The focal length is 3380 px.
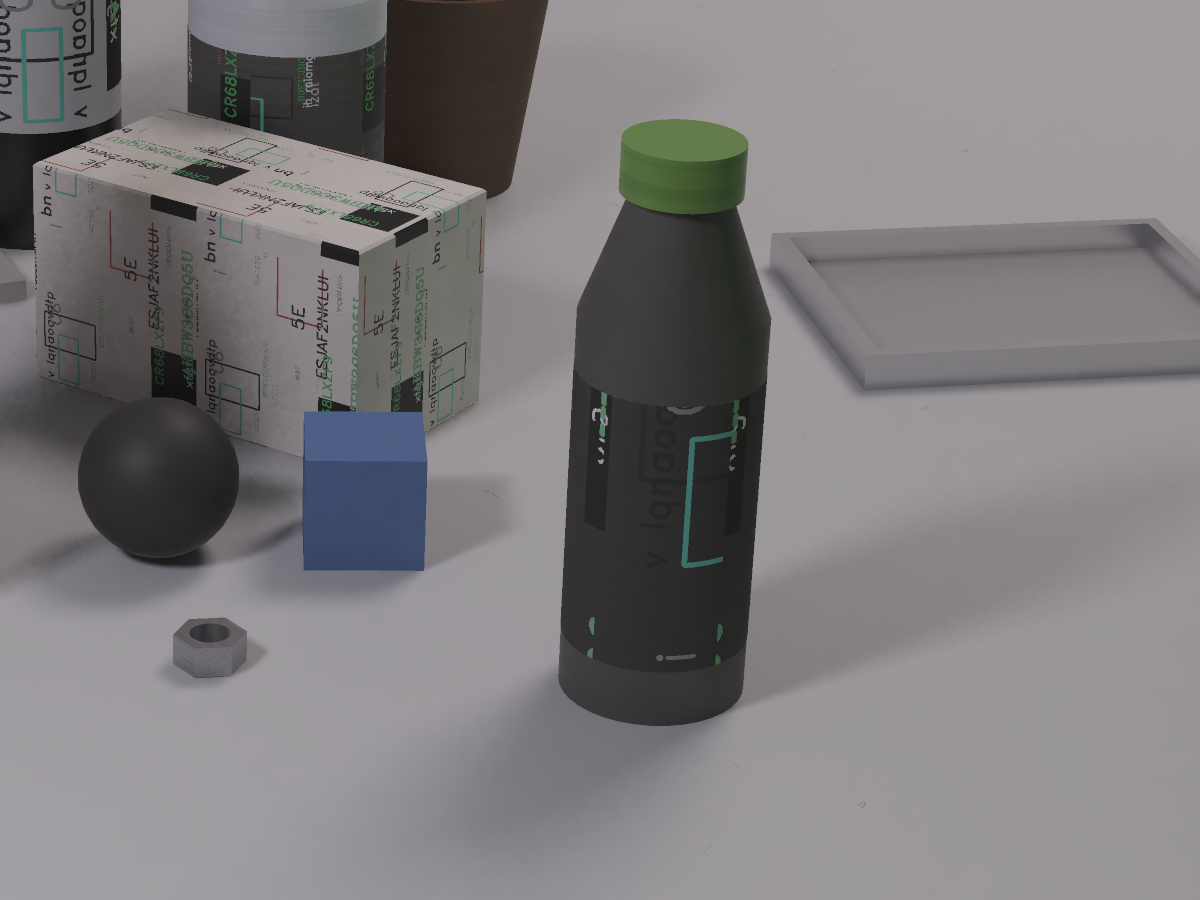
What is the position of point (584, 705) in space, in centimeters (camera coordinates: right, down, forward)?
(-0.4, 6.4, 84.1)

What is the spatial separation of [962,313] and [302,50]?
0.23 metres

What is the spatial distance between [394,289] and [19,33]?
19.6cm

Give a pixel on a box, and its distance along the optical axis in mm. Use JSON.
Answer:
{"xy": [256, 277], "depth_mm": 953}

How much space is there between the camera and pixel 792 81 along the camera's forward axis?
1.30 metres

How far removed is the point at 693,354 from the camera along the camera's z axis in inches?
31.28

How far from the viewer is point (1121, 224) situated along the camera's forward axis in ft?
3.75

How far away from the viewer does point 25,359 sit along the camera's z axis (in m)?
1.02

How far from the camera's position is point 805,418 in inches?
39.82

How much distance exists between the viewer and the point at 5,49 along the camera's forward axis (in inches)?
42.36

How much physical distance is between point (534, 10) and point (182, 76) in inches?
7.43

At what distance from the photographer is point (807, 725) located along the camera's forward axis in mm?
839

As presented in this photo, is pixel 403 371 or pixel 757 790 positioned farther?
pixel 403 371

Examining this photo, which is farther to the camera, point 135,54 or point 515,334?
point 135,54

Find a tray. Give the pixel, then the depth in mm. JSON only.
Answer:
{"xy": [998, 301], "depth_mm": 1097}

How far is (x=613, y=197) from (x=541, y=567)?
0.29 m

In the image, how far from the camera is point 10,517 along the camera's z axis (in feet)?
3.03

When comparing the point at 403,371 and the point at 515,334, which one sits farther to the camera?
the point at 515,334

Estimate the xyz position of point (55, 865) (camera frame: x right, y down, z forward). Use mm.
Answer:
(-123, 94, 763)
